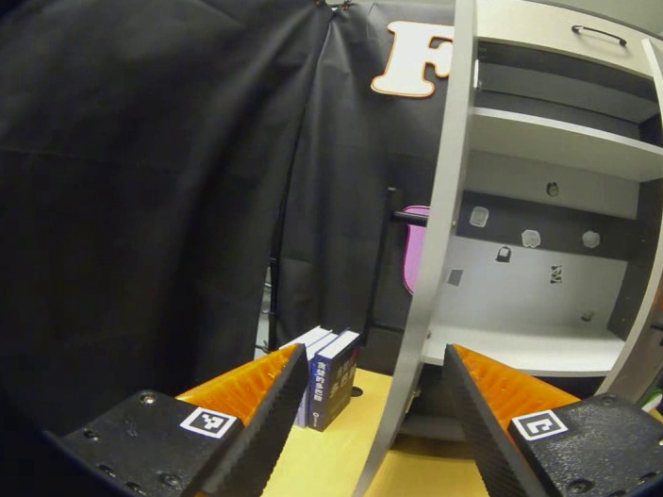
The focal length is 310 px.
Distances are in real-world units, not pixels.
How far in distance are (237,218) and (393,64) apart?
64.8 centimetres

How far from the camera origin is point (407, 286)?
0.785 metres

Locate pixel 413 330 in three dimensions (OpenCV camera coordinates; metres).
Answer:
(0.054, 0.065, 0.194)

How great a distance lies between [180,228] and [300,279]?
41.7cm

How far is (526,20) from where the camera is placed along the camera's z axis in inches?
11.78

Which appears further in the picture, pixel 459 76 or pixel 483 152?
pixel 483 152

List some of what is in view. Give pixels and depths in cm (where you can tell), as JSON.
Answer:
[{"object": "shelves", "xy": [560, 141], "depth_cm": 39.2}, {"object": "wood table", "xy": [329, 476]}]

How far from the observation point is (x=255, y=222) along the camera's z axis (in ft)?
2.566

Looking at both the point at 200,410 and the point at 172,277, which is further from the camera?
the point at 172,277

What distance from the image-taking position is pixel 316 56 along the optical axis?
29.61 inches

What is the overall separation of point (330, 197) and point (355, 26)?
2.156 feet

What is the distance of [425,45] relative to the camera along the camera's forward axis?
0.635 metres

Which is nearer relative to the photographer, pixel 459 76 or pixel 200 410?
pixel 200 410

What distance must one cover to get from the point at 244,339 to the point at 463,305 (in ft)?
2.026

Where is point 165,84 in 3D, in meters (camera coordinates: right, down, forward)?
(-0.315, -0.313, 0.404)

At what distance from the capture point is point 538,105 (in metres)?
0.525

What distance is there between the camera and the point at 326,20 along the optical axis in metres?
0.733

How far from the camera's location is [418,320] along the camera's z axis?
0.625 ft
